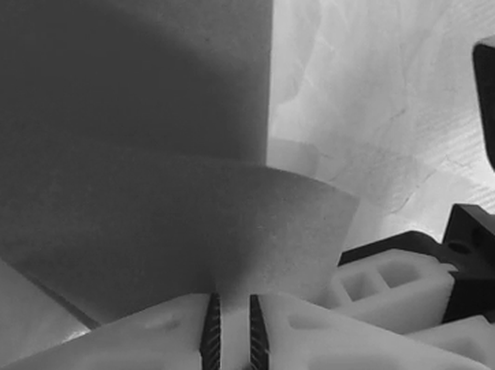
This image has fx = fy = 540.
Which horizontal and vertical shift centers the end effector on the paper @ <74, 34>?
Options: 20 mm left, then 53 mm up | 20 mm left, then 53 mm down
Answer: 20 mm left, then 53 mm up
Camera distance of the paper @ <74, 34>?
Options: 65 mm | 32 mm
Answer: 65 mm
